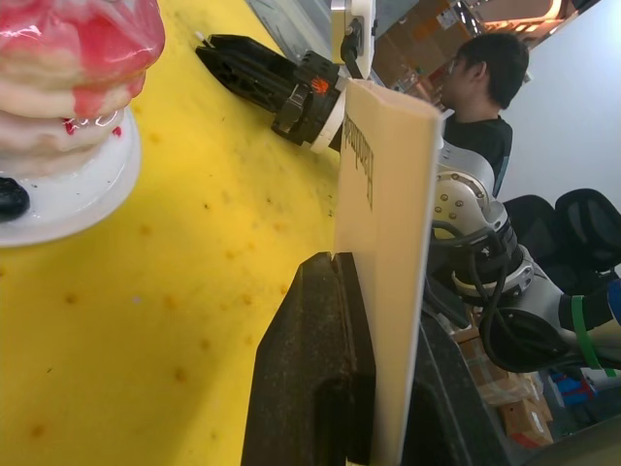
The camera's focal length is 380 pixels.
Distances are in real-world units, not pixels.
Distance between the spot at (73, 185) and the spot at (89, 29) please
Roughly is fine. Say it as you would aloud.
Five centimetres
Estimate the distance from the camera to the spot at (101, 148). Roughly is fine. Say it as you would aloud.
Fourteen centimetres
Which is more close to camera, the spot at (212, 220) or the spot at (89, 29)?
The spot at (89, 29)
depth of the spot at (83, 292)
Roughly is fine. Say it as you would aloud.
Twelve centimetres
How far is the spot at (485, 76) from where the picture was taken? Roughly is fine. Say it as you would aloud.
One hundred one centimetres
